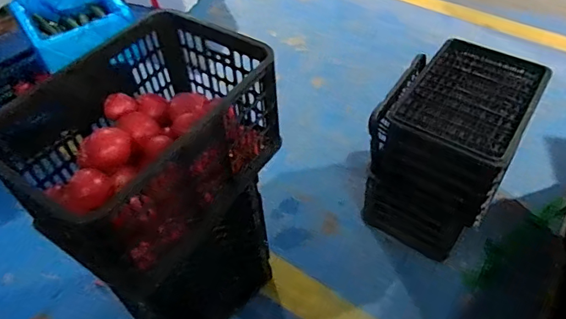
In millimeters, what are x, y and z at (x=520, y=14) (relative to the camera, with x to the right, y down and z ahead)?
(1386, -847, 2516)

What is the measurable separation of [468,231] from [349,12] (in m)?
1.456

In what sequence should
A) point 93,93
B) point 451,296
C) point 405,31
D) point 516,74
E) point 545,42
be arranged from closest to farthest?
point 93,93 < point 516,74 < point 451,296 < point 545,42 < point 405,31

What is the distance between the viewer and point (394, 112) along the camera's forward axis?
1211mm

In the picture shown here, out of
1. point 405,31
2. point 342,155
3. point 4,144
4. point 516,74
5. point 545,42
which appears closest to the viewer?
point 4,144

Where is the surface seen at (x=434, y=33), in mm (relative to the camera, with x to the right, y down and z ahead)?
(800, -663, 2281)

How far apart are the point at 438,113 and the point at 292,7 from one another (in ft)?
4.942

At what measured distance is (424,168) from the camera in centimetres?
140.9

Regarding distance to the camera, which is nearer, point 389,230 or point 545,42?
point 389,230

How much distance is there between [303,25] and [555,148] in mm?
1414

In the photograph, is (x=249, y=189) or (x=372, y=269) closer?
(x=249, y=189)

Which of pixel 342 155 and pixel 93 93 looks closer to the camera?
pixel 93 93

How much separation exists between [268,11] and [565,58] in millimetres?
1502

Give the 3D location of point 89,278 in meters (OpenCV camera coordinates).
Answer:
(-0.669, 0.411, 1.540)

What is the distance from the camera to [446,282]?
1420mm

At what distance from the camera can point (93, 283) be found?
152.8cm

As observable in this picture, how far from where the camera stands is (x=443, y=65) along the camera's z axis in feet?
4.341

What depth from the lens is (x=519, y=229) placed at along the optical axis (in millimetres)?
1482

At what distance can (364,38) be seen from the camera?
96.06 inches

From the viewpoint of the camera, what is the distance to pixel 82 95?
942 mm

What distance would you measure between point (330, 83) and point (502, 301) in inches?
50.08

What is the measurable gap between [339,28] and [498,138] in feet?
4.945

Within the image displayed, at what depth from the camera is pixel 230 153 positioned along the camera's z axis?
88.6 centimetres
